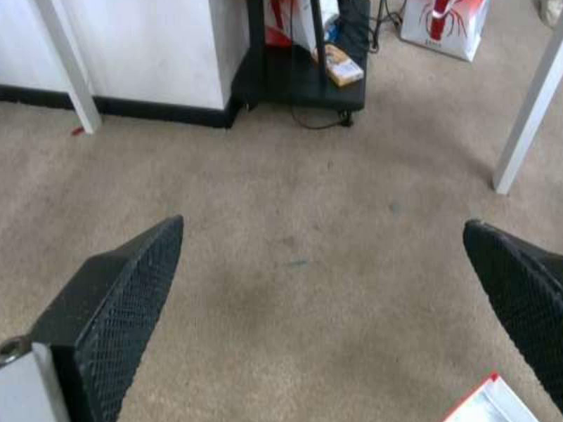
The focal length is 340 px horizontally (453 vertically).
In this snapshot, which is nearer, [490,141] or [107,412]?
[107,412]

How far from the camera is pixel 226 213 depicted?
862mm

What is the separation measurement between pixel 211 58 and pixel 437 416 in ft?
2.73

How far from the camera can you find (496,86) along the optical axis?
1.16m

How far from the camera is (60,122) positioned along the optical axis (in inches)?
43.94

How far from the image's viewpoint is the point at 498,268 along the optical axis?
9.9 centimetres

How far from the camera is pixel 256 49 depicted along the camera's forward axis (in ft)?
3.38

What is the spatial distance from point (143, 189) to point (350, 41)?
2.535ft

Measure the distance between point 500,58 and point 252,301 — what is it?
3.931 ft

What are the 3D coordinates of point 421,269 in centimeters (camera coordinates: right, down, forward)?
(30.8, 9.8, 73.9)

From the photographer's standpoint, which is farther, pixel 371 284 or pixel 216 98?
pixel 216 98

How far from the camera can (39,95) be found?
1.15 metres

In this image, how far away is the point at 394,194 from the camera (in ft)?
2.89

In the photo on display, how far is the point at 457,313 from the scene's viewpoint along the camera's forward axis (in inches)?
26.47

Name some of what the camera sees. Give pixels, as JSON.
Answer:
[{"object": "bag", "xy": [492, 417]}]

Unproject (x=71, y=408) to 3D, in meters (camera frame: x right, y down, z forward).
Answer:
(-0.042, 0.030, 0.069)

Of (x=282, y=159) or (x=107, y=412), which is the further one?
(x=282, y=159)

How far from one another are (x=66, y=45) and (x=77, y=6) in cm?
8.6
